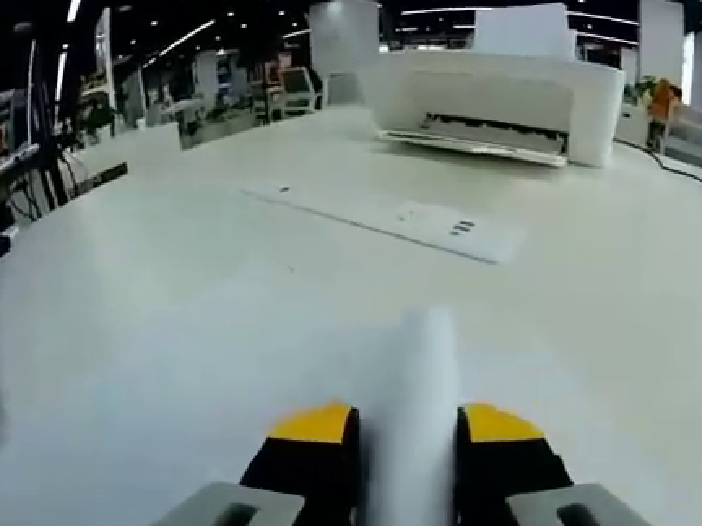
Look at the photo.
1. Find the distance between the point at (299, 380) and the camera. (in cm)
14.5 cm
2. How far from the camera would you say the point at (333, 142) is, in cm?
56.9 cm
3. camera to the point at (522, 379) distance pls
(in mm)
128 mm
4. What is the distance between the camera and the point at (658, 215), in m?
0.248 m
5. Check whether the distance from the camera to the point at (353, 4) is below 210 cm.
no
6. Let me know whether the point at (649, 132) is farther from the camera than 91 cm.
yes
